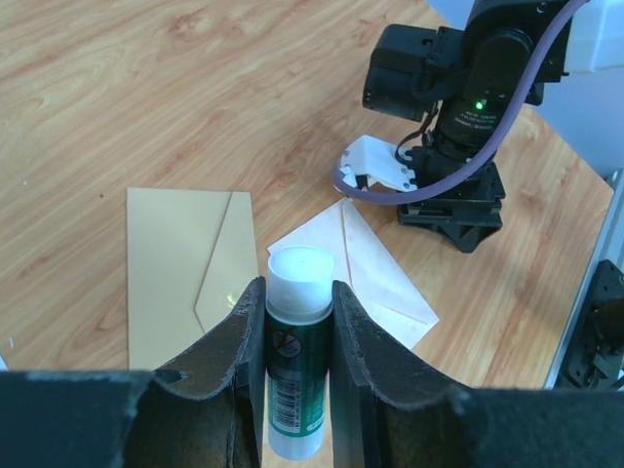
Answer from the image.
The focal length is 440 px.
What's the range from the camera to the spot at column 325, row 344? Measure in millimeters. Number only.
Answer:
123
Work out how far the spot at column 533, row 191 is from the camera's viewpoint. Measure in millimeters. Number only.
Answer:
605
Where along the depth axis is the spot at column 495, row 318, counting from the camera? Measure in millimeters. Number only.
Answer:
496
